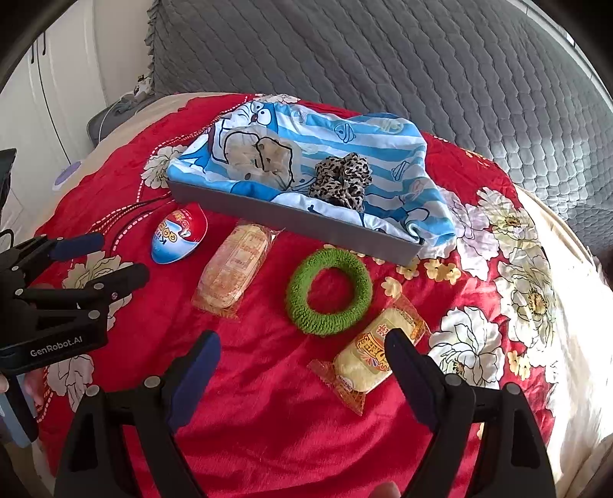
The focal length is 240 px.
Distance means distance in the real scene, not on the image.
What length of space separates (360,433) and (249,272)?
161 mm

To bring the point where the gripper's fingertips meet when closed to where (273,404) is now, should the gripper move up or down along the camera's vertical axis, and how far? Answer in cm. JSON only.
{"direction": "down", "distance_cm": 6.9}

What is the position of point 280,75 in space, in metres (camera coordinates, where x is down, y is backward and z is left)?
(-0.501, -0.459, 0.064)

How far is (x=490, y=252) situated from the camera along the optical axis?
0.24 metres

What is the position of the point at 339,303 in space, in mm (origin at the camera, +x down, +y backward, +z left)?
(31, -206, -31)

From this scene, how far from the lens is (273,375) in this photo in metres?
0.17

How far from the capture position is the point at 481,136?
0.41 metres

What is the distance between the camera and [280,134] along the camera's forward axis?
34.8 centimetres

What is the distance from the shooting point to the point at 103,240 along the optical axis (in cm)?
16.4

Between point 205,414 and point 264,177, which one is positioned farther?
point 264,177

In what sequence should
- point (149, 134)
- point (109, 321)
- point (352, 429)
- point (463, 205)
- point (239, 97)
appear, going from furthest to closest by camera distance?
point (239, 97) > point (149, 134) > point (463, 205) > point (109, 321) > point (352, 429)

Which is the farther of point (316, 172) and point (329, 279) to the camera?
point (316, 172)

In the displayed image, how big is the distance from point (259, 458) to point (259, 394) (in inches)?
2.09

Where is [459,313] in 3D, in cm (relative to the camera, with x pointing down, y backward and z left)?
(4.4, -18.9, -14.9)

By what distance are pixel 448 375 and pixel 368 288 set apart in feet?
0.43

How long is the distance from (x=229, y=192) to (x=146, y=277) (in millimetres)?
123

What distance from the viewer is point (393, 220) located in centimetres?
23.4

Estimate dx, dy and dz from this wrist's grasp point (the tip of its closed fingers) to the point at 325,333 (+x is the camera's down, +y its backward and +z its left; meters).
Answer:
(0.014, -0.049, -0.015)

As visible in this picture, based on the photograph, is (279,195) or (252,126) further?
(252,126)

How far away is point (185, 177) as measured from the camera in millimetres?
227

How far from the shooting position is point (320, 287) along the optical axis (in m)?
0.21

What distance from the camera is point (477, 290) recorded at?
20.4 cm

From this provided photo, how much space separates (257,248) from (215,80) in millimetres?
635

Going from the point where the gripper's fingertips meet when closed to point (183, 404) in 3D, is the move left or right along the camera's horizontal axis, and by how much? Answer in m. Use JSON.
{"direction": "left", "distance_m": 0.044}

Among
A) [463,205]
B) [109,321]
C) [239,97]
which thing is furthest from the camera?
[239,97]

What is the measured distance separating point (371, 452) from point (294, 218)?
22.2 cm

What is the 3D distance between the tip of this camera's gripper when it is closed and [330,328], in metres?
0.05
